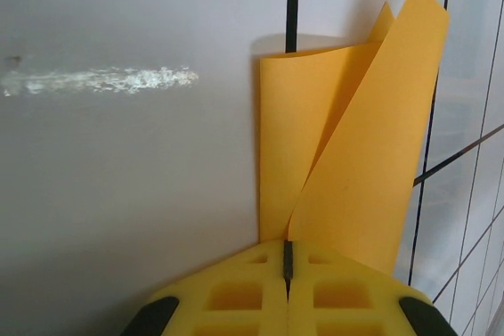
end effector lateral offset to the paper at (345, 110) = 1.6 cm right
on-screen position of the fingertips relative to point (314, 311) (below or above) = above
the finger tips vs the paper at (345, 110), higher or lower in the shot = lower
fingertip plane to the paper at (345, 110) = 2.2 cm
